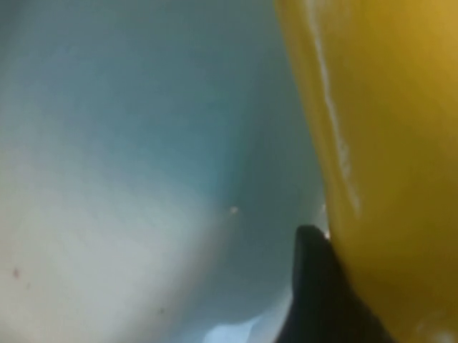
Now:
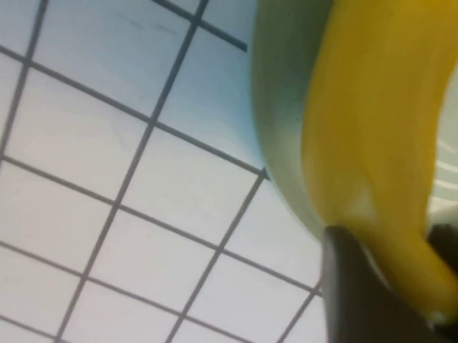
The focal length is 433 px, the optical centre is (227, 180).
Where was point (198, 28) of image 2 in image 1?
out of view
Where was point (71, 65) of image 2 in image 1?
out of view
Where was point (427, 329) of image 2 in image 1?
on the gripper
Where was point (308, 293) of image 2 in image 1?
out of view
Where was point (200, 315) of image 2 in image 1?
out of view
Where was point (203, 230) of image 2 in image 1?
out of view
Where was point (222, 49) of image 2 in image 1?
out of view
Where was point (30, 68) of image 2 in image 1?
out of view
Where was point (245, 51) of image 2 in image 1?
out of view
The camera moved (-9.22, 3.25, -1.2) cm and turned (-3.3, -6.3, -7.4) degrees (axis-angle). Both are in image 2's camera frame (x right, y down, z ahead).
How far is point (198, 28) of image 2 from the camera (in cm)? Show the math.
Match in image 1: out of view, so can't triangulate
Depth by eye ≈ 16.0 cm
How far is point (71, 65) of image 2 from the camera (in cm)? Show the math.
Match in image 1: out of view, so can't triangulate
Depth by eye ≈ 16.5 cm
